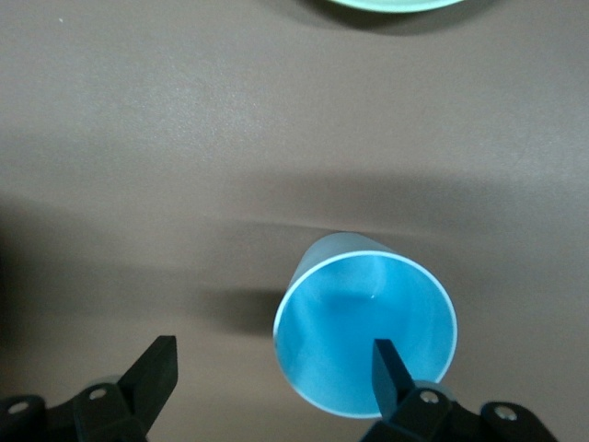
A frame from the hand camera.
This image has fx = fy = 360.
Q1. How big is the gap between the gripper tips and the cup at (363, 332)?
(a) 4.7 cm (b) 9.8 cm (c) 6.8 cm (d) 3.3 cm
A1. (c)

